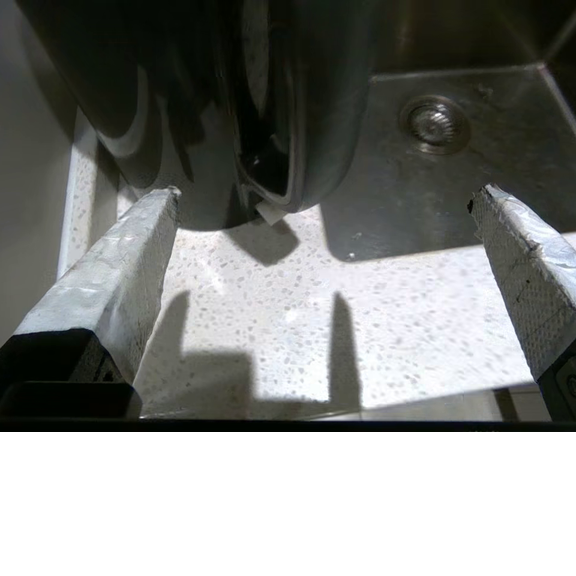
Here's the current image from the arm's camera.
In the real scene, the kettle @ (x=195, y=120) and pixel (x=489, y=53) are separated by 26 in, point to point.
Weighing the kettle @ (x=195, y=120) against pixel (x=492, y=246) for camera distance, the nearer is pixel (x=492, y=246).
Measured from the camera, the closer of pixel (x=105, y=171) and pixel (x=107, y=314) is pixel (x=107, y=314).
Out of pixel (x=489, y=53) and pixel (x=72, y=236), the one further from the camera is pixel (x=489, y=53).
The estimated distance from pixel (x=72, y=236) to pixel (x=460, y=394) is 11 in.
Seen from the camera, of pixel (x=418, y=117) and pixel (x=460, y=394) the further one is pixel (x=418, y=117).
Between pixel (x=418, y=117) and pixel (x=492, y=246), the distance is 22 in.
